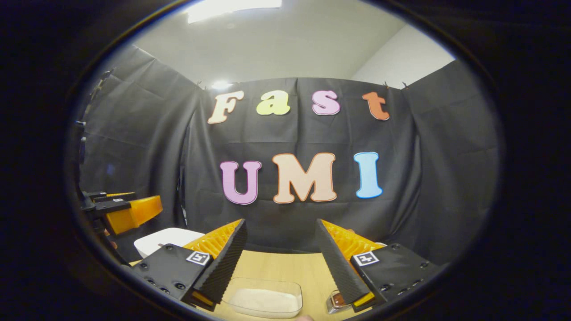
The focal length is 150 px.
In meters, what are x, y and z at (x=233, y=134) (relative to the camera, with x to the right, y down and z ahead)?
(-0.354, -0.231, 0.933)

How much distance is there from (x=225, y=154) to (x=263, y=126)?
33.5cm

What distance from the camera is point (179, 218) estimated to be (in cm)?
71.3

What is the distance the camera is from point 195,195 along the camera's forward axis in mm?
806

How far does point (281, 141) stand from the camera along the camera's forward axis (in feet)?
2.969

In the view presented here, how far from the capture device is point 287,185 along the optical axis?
84.5 centimetres

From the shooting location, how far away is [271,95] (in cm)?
100.4

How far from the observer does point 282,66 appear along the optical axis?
6.074 feet

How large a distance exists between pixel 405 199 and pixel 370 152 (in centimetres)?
46.3

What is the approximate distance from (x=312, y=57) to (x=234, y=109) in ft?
6.343

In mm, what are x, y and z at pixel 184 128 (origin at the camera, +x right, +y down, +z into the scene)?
(-689, -278, 781)

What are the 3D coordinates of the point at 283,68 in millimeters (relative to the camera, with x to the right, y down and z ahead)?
(-29, -1790, 1901)

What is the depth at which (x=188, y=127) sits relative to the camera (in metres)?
0.815

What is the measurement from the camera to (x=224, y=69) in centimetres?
159.5

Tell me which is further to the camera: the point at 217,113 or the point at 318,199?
the point at 217,113

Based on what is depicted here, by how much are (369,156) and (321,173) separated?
1.167 feet

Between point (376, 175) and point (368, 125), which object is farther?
point (368, 125)

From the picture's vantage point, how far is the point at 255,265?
53.9cm

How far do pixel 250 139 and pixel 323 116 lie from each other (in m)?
0.537

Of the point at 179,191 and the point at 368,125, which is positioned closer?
the point at 179,191

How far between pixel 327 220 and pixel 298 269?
377mm
